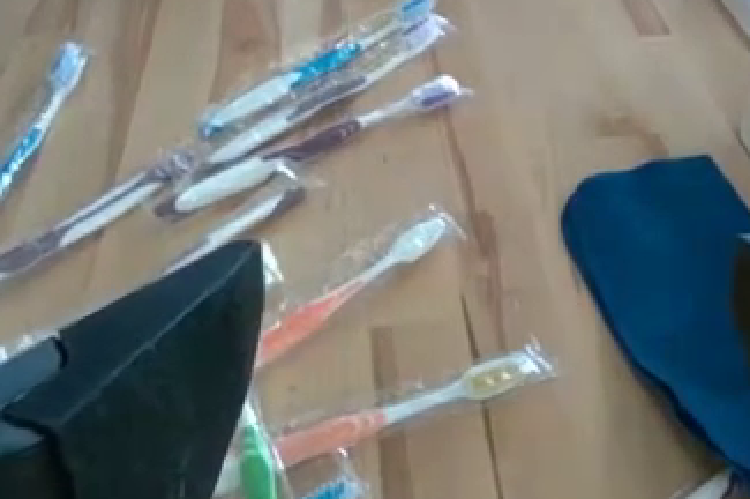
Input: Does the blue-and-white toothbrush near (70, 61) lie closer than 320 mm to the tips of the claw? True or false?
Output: false
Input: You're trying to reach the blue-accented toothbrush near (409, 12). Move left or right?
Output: left
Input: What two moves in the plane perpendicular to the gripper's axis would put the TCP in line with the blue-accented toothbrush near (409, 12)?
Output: left 36 mm, down 41 mm
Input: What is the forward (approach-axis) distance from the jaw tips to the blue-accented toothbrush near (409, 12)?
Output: 431 mm
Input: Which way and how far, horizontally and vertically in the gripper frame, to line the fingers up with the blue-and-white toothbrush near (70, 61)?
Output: left 246 mm, down 59 mm
